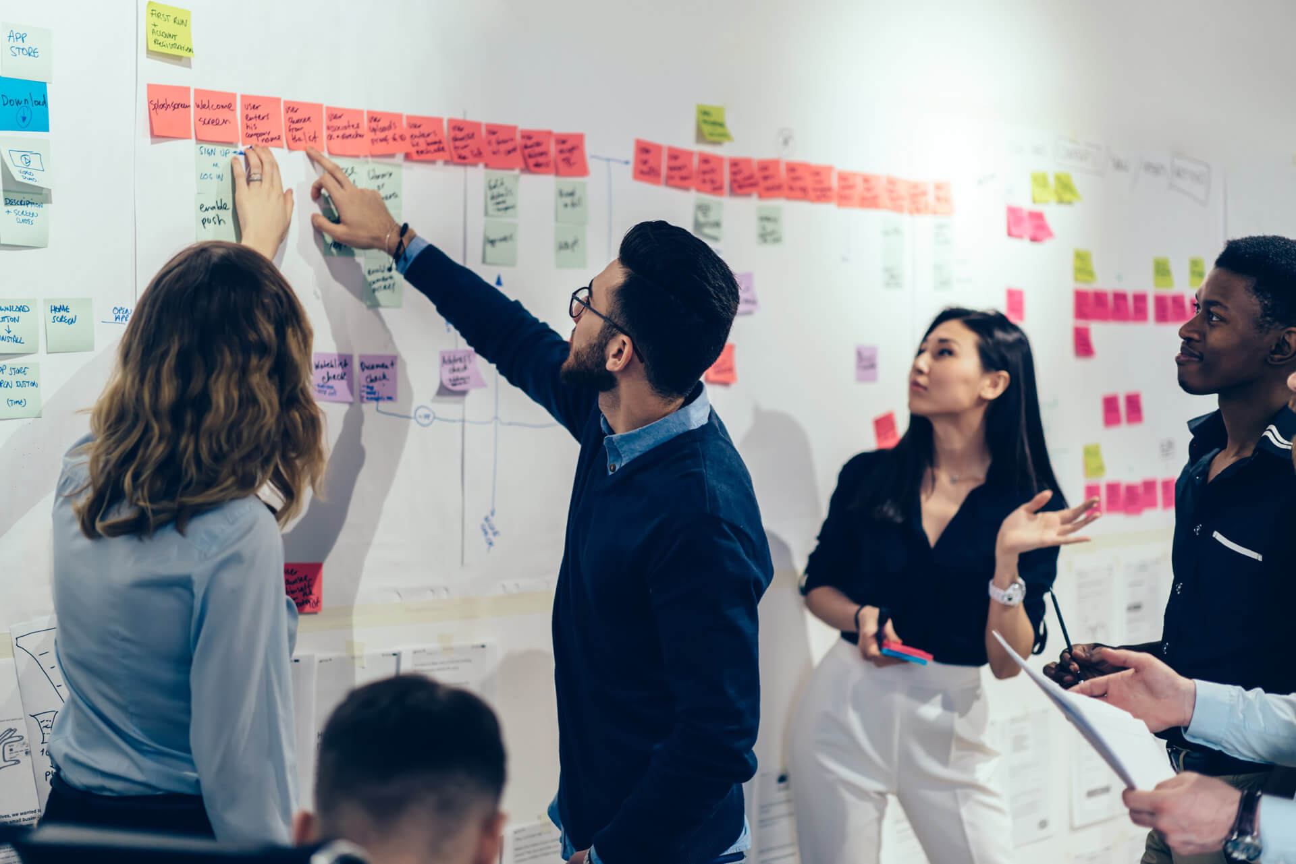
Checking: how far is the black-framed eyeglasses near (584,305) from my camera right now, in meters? 1.717 meters
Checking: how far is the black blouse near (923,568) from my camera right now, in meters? 2.129 meters
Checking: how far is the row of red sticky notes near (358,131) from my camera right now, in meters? 1.884 meters
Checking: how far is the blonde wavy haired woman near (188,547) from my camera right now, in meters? 1.399 meters
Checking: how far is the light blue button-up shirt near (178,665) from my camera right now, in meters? 1.419 meters
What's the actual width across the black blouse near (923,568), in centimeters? 40.4 centimeters
